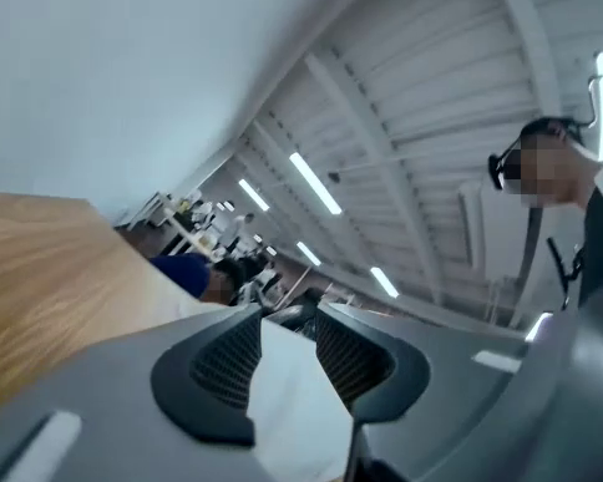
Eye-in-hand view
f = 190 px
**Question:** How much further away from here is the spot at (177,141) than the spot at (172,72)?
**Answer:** approximately 0.84m

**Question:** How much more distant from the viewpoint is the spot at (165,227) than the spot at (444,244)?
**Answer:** approximately 1.02m

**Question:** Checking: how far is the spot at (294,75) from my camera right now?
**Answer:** approximately 1.90m

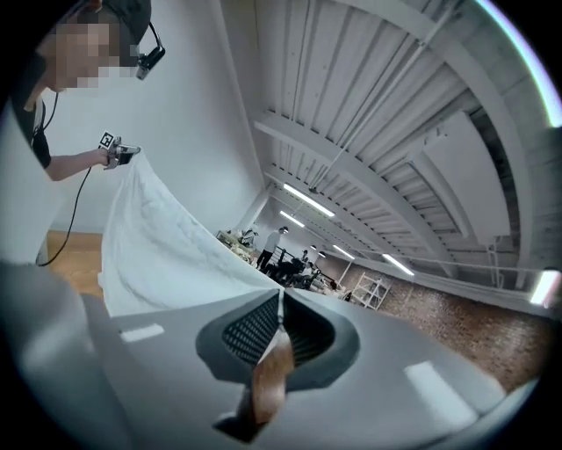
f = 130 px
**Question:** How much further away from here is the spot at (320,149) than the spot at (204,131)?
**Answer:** approximately 0.39m

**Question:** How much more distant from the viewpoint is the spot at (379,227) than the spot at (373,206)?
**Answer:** approximately 0.56m

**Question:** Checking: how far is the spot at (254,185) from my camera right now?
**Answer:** approximately 3.72m

